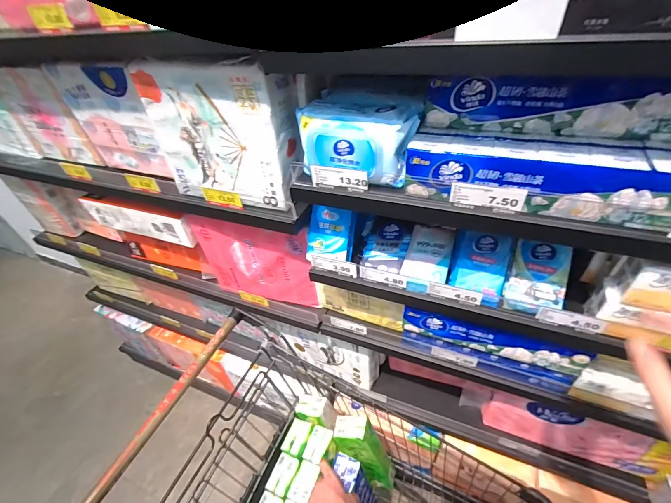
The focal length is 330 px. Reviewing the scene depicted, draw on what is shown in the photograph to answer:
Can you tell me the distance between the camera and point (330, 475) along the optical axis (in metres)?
0.623

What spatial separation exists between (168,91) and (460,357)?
2.454 ft

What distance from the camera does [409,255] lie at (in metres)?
0.631

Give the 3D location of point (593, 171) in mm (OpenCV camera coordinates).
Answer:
(294, -91, 370)

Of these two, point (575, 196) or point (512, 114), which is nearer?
point (575, 196)

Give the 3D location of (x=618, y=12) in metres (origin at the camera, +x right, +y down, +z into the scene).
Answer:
(0.247, -0.209, 0.284)

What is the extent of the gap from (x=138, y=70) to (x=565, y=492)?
1348mm

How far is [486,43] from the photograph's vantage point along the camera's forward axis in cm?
32.8

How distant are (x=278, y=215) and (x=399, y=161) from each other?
254 mm

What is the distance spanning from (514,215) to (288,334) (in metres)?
0.777

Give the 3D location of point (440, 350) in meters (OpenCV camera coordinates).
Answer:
(0.225, 0.212, 0.696)

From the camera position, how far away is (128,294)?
1387 millimetres

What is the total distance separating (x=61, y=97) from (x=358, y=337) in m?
0.874

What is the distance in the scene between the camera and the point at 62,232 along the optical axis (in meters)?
1.221

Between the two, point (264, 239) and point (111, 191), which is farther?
point (111, 191)

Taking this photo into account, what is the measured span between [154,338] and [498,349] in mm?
1316

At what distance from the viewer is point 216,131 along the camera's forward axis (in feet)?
1.867

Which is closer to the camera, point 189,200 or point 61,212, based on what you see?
point 189,200

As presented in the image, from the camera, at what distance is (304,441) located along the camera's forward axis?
769mm

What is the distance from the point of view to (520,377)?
25.57 inches

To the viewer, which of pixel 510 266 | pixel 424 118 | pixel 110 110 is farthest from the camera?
pixel 110 110

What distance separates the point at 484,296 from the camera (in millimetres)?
561

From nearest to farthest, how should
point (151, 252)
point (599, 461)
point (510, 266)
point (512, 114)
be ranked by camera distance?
1. point (512, 114)
2. point (510, 266)
3. point (599, 461)
4. point (151, 252)
